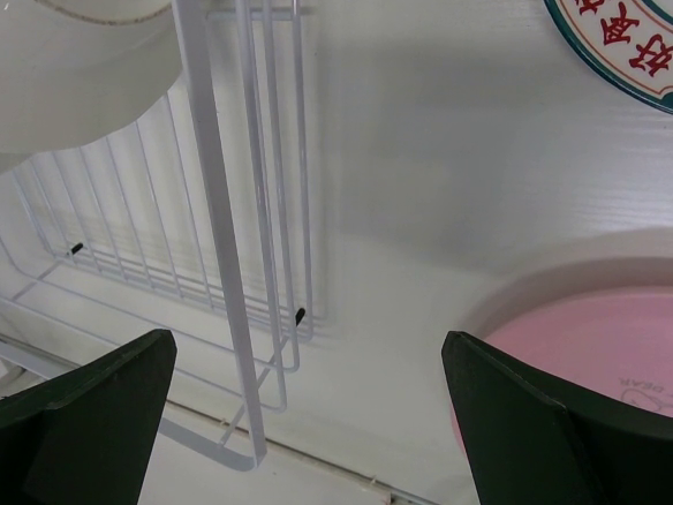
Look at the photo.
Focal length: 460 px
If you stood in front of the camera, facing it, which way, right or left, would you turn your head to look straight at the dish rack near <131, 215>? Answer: right
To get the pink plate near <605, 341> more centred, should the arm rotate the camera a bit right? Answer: yes
